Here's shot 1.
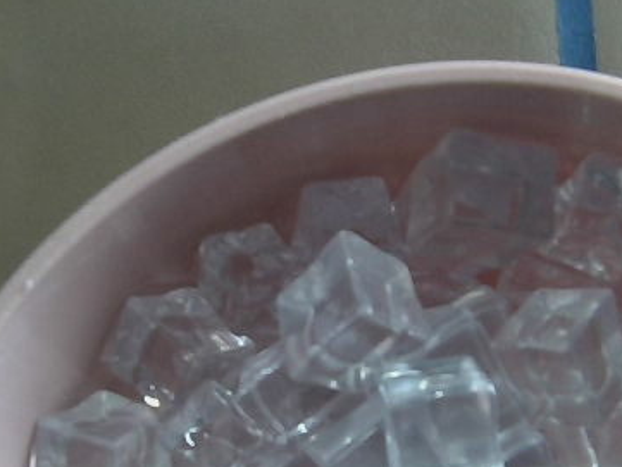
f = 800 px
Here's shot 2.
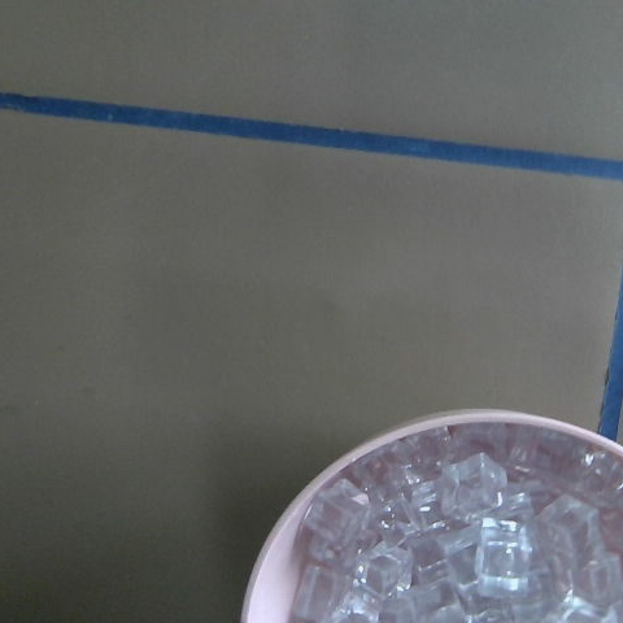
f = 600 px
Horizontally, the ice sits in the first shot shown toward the left.
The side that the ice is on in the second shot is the right.
